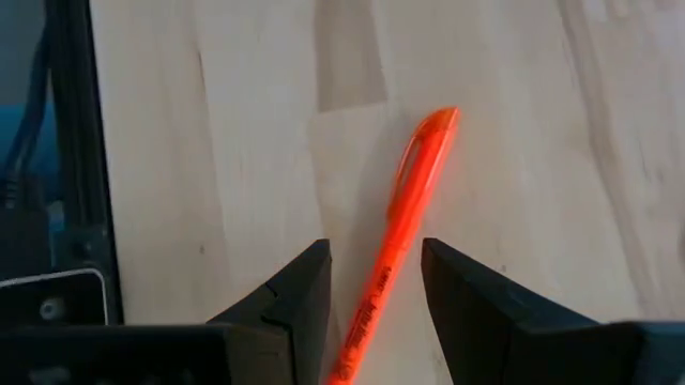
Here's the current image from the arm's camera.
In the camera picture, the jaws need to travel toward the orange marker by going up.
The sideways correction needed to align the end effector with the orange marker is 3 centimetres to the right.
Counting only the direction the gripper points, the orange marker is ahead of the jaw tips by 5 centimetres.
